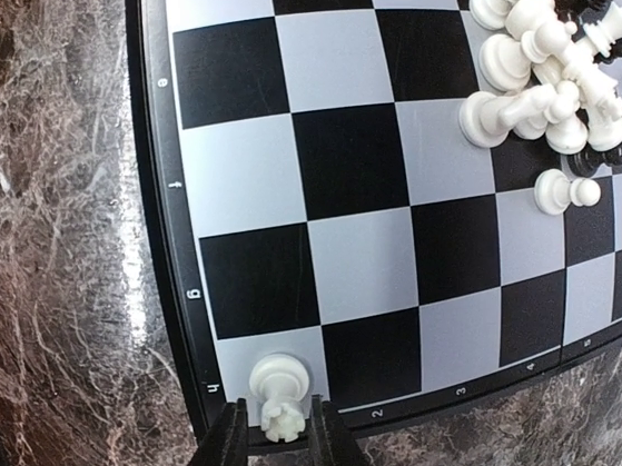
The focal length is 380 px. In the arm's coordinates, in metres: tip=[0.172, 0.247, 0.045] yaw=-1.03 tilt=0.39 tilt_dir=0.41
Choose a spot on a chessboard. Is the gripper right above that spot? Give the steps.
Chessboard: at (343, 235)
Going straight down, the gripper lands at: (278, 417)
Gap right in the image ≈ 0.019 m
Gap up in the image ≈ 0.048 m
Image right, in the arm's axes = (cos(yaw), sin(yaw)) = (cos(-1.03), sin(-1.03)) = (0.515, -0.857)
Image up, in the arm's axes = (-sin(yaw), cos(yaw)) = (0.857, 0.515)
Move = gap right * image right + gap up * image up = 0.019 * (0.515, -0.857) + 0.048 * (0.857, 0.515) = (0.051, 0.008) m
New position = tip + move = (0.172, 0.247) + (0.051, 0.008) = (0.223, 0.255) m
Length of the move = sqrt(0.051^2 + 0.008^2) = 0.052 m
Lined up (within 0.02 m)? 0.052 >= 0.02, so no
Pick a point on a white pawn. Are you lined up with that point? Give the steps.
White pawn: at (555, 192)
Going straight down, the gripper lands at: (278, 417)
Gap right in the image ≈ 0.094 m
Gap up in the image ≈ 0.061 m
Image right, in the arm's axes = (cos(yaw), sin(yaw)) = (cos(-1.03), sin(-1.03)) = (0.515, -0.857)
Image up, in the arm's axes = (-sin(yaw), cos(yaw)) = (0.857, 0.515)
Move = gap right * image right + gap up * image up = 0.094 * (0.515, -0.857) + 0.061 * (0.857, 0.515) = (0.101, -0.049) m
New position = tip + move = (0.172, 0.247) + (0.101, -0.049) = (0.273, 0.198) m
Length of the move = sqrt(0.101^2 + (-0.049)^2) = 0.112 m
Lined up (within 0.02 m)? 0.112 >= 0.02, so no
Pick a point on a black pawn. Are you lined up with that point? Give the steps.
Black pawn: at (584, 162)
Going straight down, the gripper lands at: (278, 417)
Gap right in the image ≈ 0.108 m
Gap up in the image ≈ 0.073 m
Image right, in the arm's axes = (cos(yaw), sin(yaw)) = (cos(-1.03), sin(-1.03)) = (0.515, -0.857)
Image up, in the arm's axes = (-sin(yaw), cos(yaw)) = (0.857, 0.515)
Move = gap right * image right + gap up * image up = 0.108 * (0.515, -0.857) + 0.073 * (0.857, 0.515) = (0.118, -0.055) m
New position = tip + move = (0.172, 0.247) + (0.118, -0.055) = (0.290, 0.192) m
Length of the move = sqrt(0.118^2 + (-0.055)^2) = 0.130 m
Lined up (within 0.02 m)? 0.130 >= 0.02, so no
